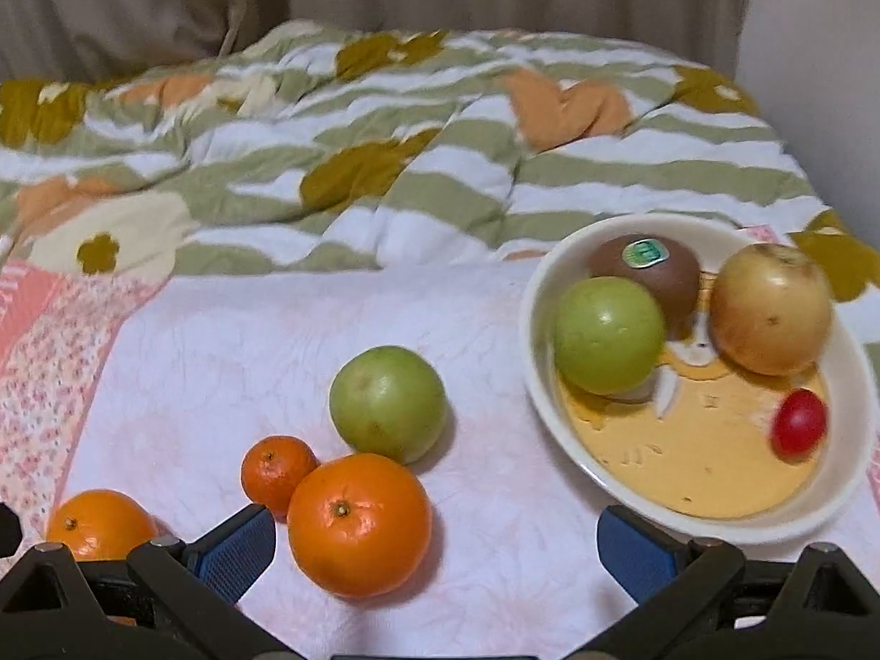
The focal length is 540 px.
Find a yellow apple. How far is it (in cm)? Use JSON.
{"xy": [772, 309], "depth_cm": 22.2}
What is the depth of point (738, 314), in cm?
23.6
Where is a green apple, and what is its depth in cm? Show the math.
Position in the image: (388, 404)
Endpoints: (330, 386), (449, 417)
Span in the image = √((449 - 330)² + (417 - 386)²) = 123 px
Real span ≈ 5.4 cm
Distance = focal length × real span / span in the image = 540 × 5.4 / 123 = 23.7 cm
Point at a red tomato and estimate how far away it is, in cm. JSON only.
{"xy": [799, 424], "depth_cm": 21.7}
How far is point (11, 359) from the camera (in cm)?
31.4
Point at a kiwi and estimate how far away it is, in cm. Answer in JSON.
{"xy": [646, 269], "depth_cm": 25.3}
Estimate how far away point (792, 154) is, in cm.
86.4
